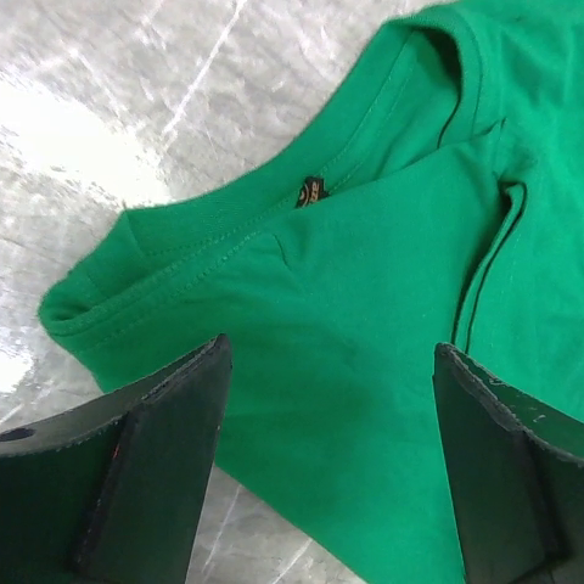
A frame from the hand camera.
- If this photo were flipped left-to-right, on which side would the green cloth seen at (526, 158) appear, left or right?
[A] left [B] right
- [A] left
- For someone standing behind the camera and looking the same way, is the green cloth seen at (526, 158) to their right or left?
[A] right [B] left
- [A] right
